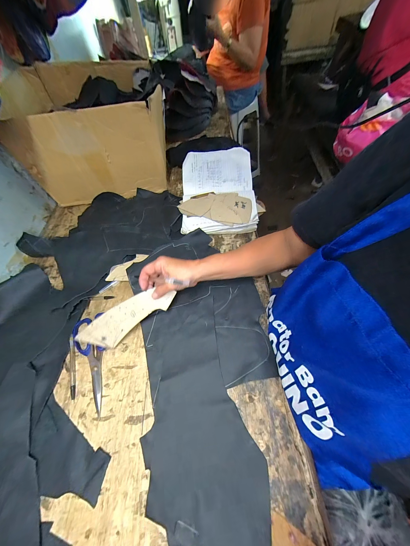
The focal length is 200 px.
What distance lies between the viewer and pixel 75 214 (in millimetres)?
623

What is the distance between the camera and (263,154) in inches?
65.04

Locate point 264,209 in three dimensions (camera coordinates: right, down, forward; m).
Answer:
(0.160, -0.171, 0.533)

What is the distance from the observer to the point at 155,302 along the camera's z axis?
15.32 inches

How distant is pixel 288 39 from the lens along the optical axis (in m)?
1.845

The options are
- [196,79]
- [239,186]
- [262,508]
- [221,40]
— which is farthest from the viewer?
[221,40]

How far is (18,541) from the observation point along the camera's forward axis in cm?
26.7

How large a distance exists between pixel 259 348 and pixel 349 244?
0.768ft

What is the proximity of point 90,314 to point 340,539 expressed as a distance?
38.49 inches

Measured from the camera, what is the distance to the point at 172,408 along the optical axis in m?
0.335

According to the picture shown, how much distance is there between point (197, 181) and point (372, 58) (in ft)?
3.706

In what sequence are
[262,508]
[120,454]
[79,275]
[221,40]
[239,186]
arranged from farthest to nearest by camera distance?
1. [221,40]
2. [239,186]
3. [79,275]
4. [120,454]
5. [262,508]

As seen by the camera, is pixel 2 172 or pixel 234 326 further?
pixel 2 172

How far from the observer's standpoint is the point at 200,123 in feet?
2.661

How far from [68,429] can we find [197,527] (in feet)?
0.795

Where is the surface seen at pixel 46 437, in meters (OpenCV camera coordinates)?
(-0.260, 0.270, 0.325)

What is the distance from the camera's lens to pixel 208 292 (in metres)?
0.444

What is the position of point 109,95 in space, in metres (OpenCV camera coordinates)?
(-0.256, -0.476, 0.529)

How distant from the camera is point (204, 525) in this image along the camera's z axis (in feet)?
0.857

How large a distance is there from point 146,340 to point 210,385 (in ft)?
0.495

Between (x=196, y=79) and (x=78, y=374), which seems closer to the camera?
(x=78, y=374)

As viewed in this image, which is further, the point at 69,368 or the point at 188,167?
the point at 188,167

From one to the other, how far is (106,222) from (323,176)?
6.052ft
